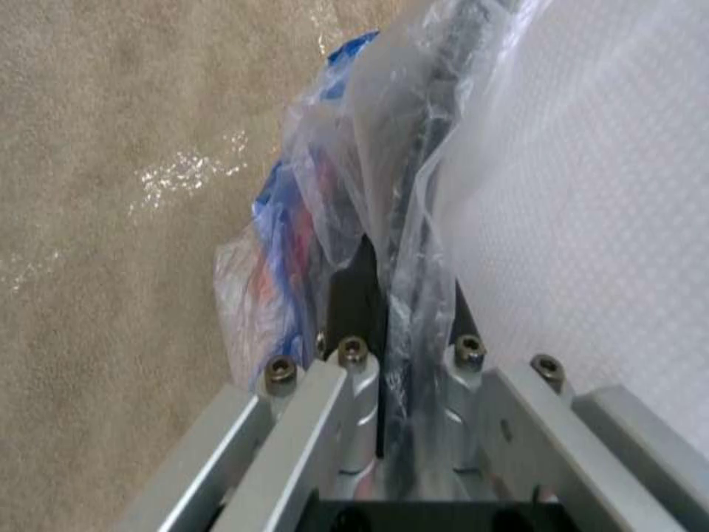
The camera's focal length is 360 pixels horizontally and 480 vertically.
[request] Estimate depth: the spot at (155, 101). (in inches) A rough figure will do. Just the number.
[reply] 17
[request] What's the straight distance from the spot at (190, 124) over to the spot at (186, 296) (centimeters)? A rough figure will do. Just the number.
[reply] 16
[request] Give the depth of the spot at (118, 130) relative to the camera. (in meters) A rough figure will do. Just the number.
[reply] 0.40
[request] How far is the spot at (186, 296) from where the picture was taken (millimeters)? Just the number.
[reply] 417
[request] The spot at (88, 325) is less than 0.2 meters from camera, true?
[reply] no
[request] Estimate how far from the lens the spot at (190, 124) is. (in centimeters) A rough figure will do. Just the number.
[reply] 44
